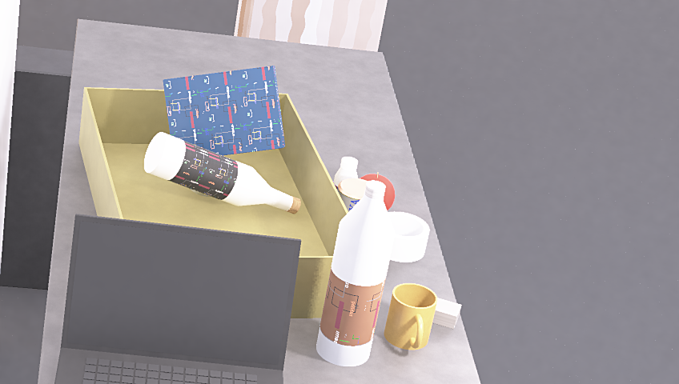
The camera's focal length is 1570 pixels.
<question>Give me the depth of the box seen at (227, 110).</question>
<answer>2.89m.</answer>
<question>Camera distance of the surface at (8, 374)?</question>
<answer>3.89m.</answer>
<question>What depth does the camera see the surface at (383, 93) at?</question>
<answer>3.46m.</answer>
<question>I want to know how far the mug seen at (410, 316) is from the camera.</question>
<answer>2.56m.</answer>
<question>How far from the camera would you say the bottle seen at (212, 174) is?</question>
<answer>2.79m.</answer>
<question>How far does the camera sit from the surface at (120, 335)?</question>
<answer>2.43m.</answer>
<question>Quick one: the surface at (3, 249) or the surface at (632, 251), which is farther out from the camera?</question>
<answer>The surface at (632, 251).</answer>
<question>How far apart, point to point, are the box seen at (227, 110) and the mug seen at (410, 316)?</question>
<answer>0.58m.</answer>
